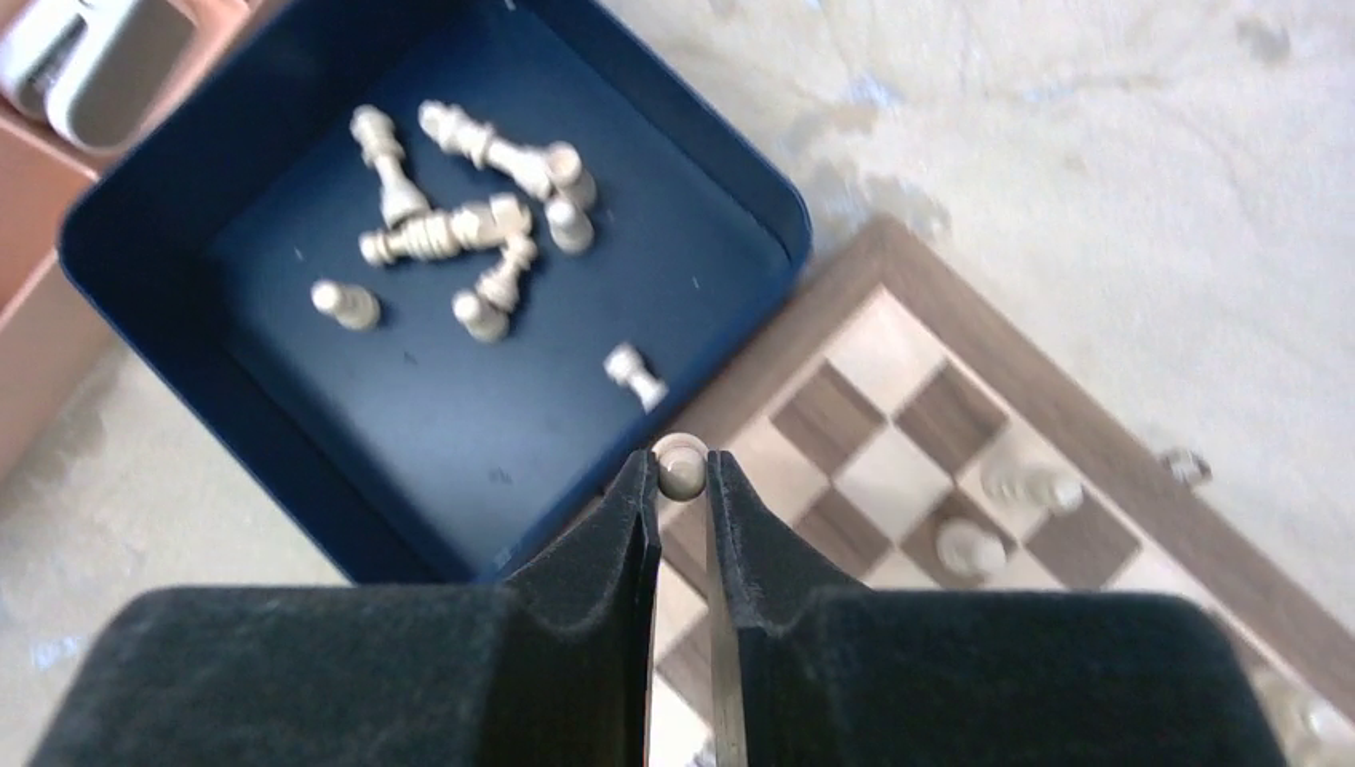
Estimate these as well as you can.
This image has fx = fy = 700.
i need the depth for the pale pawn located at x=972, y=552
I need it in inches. 9.3 inches
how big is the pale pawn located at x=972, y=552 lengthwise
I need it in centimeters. 2.5 centimeters
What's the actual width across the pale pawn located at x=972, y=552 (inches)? 0.7 inches
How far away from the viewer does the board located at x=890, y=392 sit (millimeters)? 243 millimeters
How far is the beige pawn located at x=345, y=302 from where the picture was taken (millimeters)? 253 millimeters
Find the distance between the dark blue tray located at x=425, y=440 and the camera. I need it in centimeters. 26.8 centimeters
